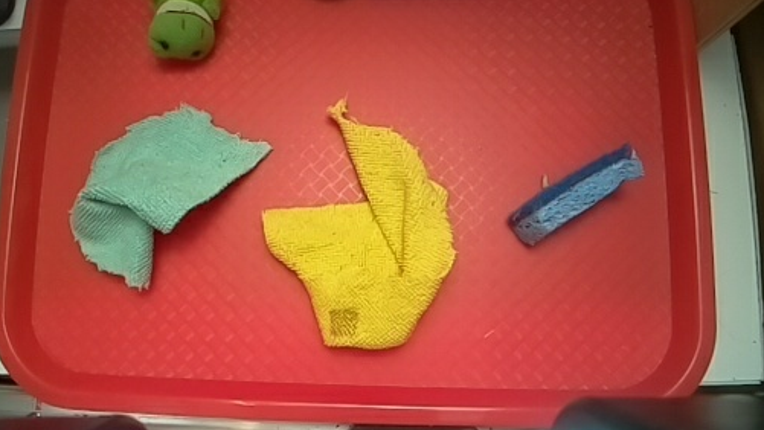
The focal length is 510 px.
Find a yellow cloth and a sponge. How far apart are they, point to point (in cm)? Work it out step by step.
Yellow cloth: at (369, 243), depth ≈ 27.8 cm
Sponge: at (574, 197), depth ≈ 26.0 cm
Offset in the image plane ≈ 10.9 cm
Depth offset = 27.8 - 26.0 = 1.8 cm
Straight-line distance = √(offset in the image plane² + depth offset²) = √(10.9² + 1.8²) = 11.0 cm
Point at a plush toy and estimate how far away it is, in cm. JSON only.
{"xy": [183, 11], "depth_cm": 28.3}
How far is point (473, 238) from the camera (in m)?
0.285
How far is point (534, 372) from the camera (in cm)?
27.7
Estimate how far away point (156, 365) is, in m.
0.285
